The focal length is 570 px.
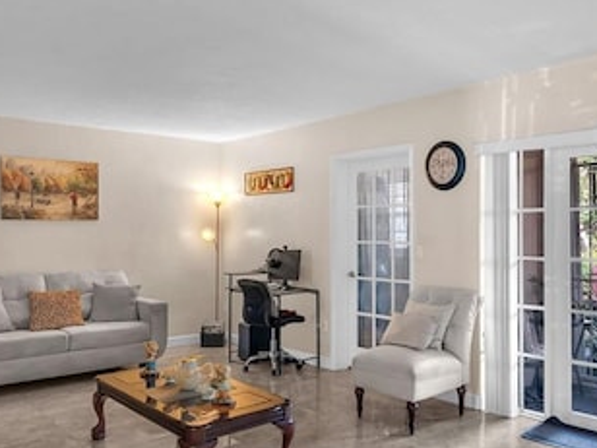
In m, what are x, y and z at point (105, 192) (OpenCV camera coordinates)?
(-1.96, -0.31, 6.08)

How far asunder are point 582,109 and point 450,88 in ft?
3.28

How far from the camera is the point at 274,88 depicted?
4.25m

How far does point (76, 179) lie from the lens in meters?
5.89

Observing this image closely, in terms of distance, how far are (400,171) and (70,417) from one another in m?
3.16

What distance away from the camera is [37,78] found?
13.6 ft

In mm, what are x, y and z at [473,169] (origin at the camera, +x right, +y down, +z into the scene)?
(1270, -385, 4025)

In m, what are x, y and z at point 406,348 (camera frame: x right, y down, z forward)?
(0.75, 0.85, 3.83)

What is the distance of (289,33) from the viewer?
3138mm

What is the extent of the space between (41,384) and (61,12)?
129 inches

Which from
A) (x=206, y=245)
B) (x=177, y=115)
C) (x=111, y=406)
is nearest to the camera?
(x=111, y=406)

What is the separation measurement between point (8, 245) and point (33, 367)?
1367 millimetres

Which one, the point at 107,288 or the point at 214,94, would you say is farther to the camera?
the point at 107,288

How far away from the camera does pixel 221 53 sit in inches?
137

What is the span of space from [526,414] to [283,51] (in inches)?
114

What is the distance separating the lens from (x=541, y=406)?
378cm

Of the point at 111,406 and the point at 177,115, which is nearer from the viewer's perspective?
the point at 111,406

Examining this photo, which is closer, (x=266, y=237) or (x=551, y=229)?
(x=551, y=229)

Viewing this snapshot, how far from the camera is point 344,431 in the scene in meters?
3.58

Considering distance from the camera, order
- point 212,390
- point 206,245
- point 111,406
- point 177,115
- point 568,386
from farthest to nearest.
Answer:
point 206,245 > point 177,115 > point 111,406 > point 568,386 > point 212,390

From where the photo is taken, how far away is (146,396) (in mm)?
3114

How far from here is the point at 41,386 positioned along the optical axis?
4892mm

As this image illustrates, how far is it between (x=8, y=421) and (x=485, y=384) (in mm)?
3294
